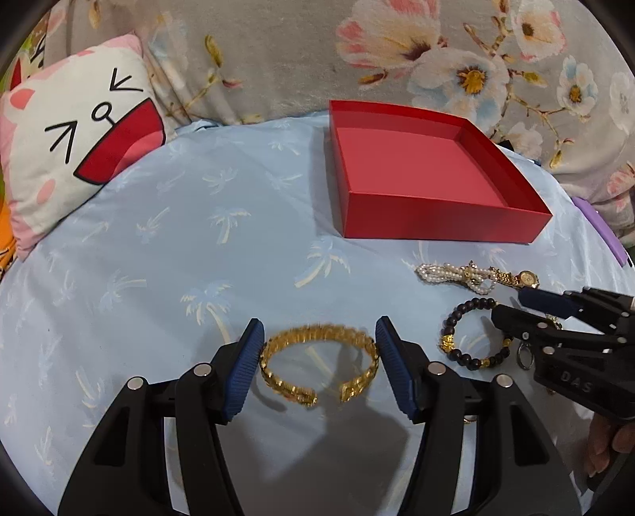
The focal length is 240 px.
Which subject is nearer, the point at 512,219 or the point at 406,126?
the point at 512,219

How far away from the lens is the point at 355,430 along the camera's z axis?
0.101m

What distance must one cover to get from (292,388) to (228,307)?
71 mm

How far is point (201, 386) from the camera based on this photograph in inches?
2.50

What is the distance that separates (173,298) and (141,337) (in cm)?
3.9

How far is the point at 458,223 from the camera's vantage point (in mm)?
187

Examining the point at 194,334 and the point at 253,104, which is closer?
the point at 194,334

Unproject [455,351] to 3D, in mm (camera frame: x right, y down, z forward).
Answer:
(87, 59, 128)

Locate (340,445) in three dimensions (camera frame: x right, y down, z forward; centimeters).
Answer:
(1.2, 9.4, 9.5)

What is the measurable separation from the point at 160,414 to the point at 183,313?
94 mm

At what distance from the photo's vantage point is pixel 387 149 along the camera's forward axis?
30.6cm

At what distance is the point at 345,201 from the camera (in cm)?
18.6

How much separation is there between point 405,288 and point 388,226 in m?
0.053

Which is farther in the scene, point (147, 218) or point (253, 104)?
point (253, 104)

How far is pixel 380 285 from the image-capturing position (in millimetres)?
170

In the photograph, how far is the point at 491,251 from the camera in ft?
0.661

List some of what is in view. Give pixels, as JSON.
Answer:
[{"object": "floral blanket", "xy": [437, 60]}, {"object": "gold bangle", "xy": [318, 335]}, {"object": "purple strip", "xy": [599, 226]}, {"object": "cat-face pillow", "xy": [79, 151]}]

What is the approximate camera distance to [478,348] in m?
0.133
